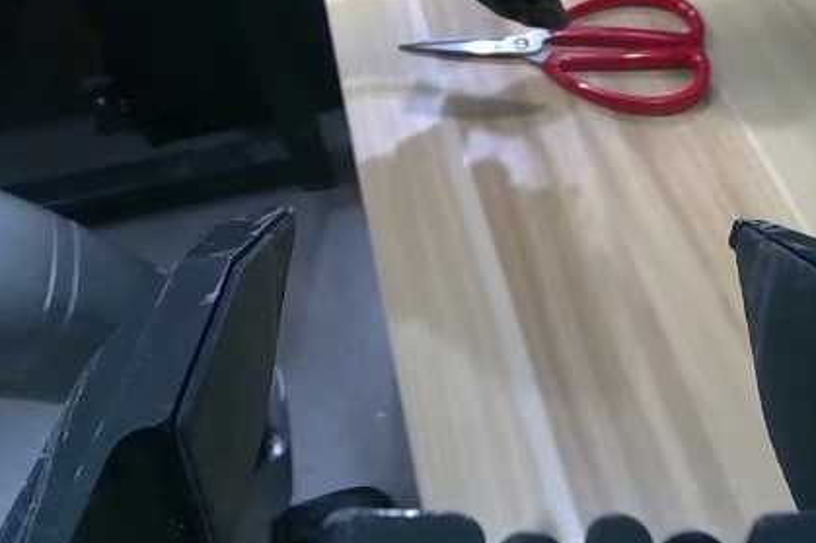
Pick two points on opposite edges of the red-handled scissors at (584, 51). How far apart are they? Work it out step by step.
Real size ≈ 15.9 cm
Endpoints: (409, 51), (704, 51)
Apparent size = 704 - 409 = 295 px
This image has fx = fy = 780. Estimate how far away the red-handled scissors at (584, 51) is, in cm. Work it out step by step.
Distance from the camera = focal length × real size / apparent size = 780 × 15.9 / 295 = 42.0 cm
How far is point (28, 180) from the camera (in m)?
1.19
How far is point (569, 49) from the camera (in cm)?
42.2
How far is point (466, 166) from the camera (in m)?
0.38
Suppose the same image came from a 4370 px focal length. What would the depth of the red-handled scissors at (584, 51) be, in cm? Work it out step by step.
Distance from the camera = focal length × real size / apparent size = 4370 × 15.9 / 295 = 235.5 cm
